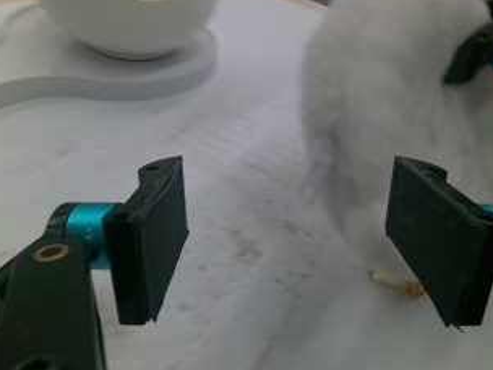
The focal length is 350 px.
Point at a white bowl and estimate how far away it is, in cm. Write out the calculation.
Pixel: (135, 20)
Endpoints: (55, 21), (206, 21)
Size in pixels = 206 - 55 = 151 px
True size ≈ 10.4 cm
Depth = focal length * true size / size in pixels = 350 * 10.4 / 151 = 24.1 cm
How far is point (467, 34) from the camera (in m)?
0.16
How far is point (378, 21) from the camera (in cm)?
15.1
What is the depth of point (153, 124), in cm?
24.4
